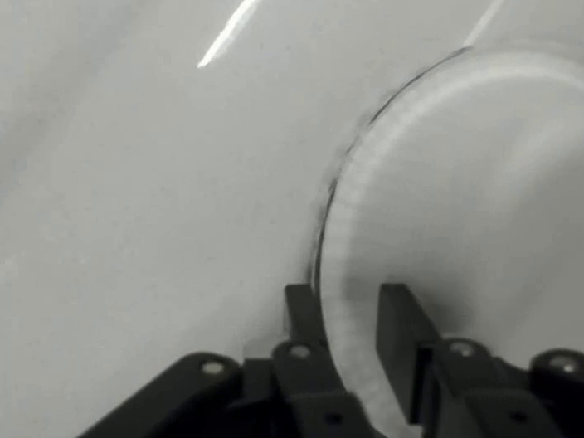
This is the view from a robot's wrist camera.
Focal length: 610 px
Need depth of the surface at (223, 229) from the camera. Round it.
Depth: 19cm.
Which is closest to the camera between the surface at (382, 404) and the surface at (117, 411)?
Closer: the surface at (117, 411)
Let me know the depth of the surface at (113, 436). Round it.
About 10cm from the camera.
How far back from the lens is the surface at (507, 138)? Round it.
Maybe 18cm.
Range to the surface at (424, 271)? Round it.
I'd say 18cm.
Measure the straight-line distance from the surface at (270, 259) to the surface at (113, 436). Round it.
I get 10cm.
